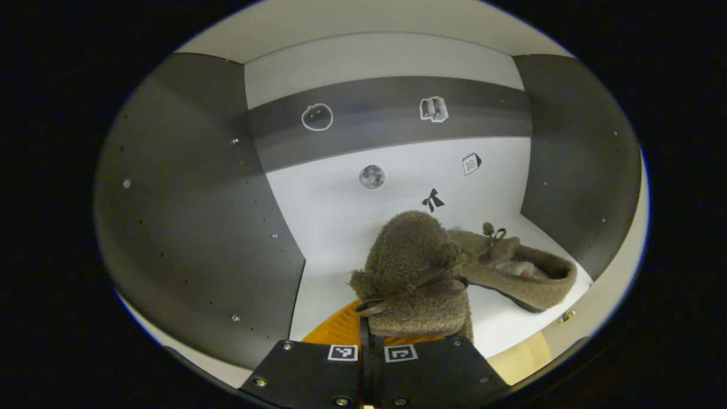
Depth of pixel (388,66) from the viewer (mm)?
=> 200 millimeters.
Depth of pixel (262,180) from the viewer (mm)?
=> 254 millimeters.
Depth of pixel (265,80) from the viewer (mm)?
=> 193 millimeters.
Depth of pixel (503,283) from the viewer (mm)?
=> 171 millimeters.
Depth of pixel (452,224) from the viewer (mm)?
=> 342 millimeters.
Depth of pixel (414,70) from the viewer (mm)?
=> 203 millimeters.
